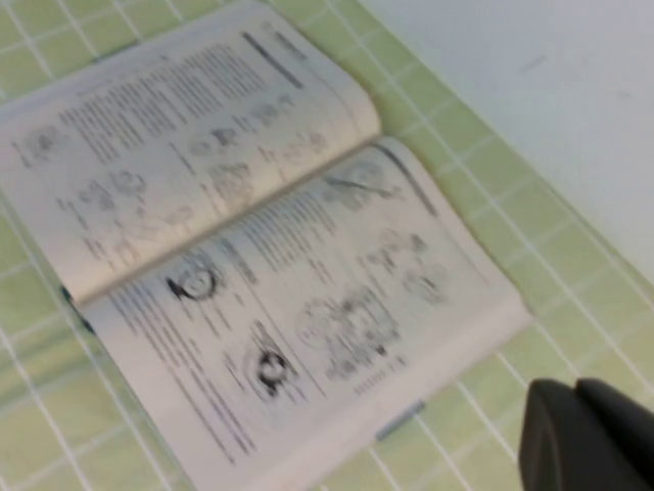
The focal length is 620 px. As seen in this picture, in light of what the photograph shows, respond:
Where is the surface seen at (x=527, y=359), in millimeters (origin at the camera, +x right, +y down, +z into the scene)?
(150, 75, 463)

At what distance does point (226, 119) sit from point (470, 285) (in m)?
0.229

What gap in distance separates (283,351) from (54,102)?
10.89 inches

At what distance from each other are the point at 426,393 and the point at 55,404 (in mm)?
250

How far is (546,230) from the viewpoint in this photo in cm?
50.4

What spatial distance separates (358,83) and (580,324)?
0.272 m

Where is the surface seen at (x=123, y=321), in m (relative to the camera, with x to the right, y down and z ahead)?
(-0.131, 0.041, 0.403)

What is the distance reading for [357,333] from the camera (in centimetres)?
44.1

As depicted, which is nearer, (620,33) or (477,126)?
(620,33)

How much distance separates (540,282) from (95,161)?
1.155 feet

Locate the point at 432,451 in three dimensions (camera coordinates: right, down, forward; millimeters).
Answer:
(74, 133, 430)

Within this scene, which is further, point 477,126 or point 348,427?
point 477,126

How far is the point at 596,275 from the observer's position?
491 millimetres

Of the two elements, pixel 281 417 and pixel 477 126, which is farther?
pixel 477 126

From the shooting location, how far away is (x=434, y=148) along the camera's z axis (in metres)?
0.527

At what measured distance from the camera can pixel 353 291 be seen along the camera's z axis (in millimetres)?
452

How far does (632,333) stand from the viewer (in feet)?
1.562

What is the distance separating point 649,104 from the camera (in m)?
0.404

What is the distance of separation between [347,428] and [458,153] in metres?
0.250

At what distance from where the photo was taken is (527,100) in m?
0.493

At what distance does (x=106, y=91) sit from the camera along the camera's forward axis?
50.6 centimetres
